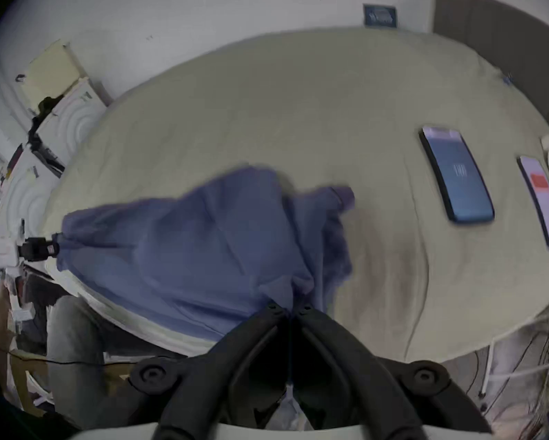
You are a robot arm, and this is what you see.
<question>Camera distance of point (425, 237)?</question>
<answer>145 mm.</answer>
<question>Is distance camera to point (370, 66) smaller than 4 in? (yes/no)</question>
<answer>No.</answer>
